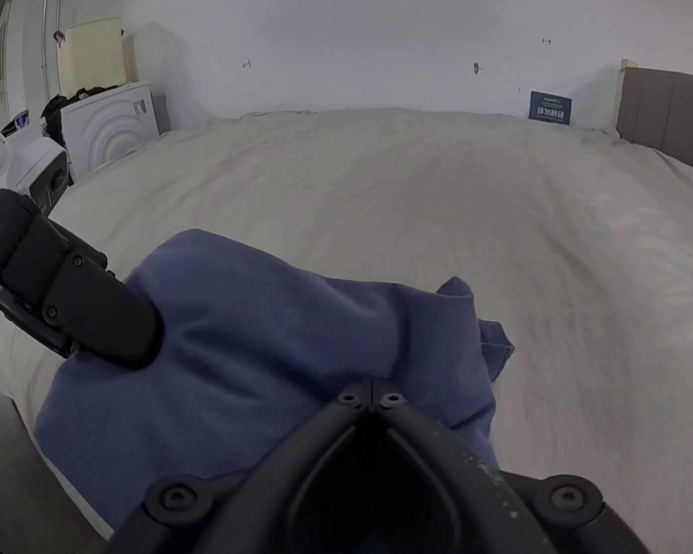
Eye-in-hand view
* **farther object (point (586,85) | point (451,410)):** Point (586,85)
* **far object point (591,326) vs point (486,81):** Point (486,81)
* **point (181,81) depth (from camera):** 1.11 meters
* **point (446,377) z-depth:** 0.11 meters
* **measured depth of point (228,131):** 0.76 meters
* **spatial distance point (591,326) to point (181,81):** 1.81 meters
